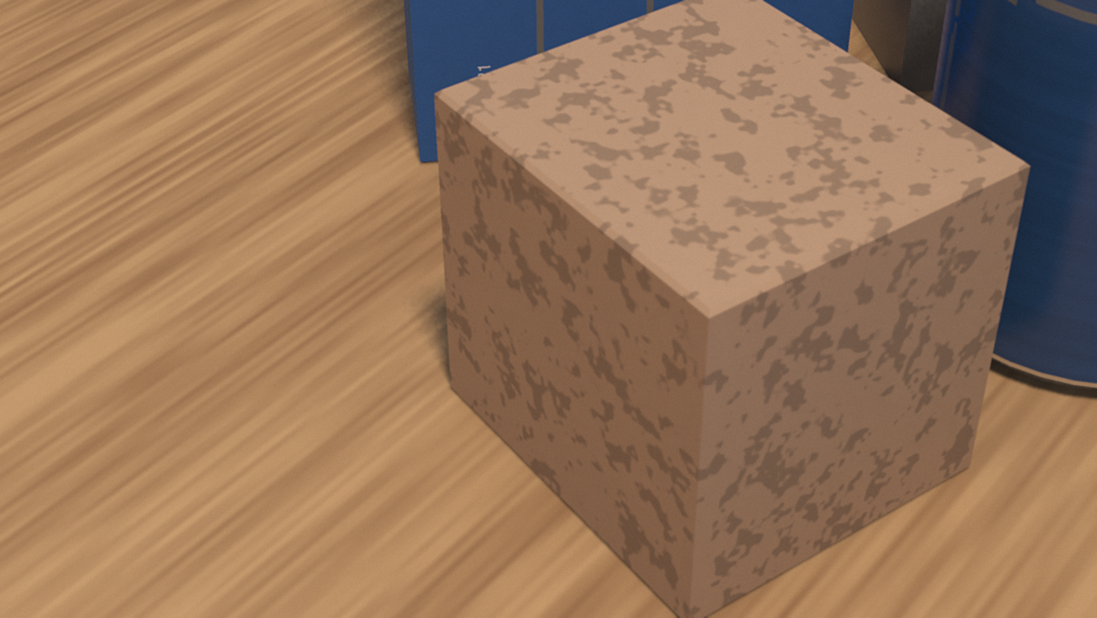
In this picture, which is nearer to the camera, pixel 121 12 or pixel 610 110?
pixel 610 110

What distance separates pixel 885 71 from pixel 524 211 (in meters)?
0.159

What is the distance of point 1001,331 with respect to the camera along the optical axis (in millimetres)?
308

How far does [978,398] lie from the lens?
0.934 ft

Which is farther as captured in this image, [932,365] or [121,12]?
[121,12]

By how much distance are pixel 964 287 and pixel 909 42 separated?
0.423 feet

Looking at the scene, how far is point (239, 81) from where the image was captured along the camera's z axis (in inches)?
15.50

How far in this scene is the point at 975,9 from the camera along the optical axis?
28.5 centimetres

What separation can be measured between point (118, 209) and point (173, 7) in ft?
0.271

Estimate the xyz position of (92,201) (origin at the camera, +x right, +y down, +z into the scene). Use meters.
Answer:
(-0.093, -0.022, 0.358)

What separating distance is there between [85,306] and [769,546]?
0.141 m

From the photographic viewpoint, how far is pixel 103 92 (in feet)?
1.282

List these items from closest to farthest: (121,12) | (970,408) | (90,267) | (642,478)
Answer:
(642,478), (970,408), (90,267), (121,12)

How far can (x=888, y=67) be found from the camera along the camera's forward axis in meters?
0.393

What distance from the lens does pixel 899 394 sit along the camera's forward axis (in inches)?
10.61

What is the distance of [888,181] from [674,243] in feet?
0.115

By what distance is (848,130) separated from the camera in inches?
10.36

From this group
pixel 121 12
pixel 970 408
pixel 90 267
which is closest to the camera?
pixel 970 408

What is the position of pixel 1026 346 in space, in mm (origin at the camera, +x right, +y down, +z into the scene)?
(84, 7, 306)

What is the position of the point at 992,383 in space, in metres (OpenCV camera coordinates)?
(0.079, 0.013, 0.313)

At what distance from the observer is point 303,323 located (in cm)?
32.7

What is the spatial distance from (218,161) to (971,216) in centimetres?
17.5
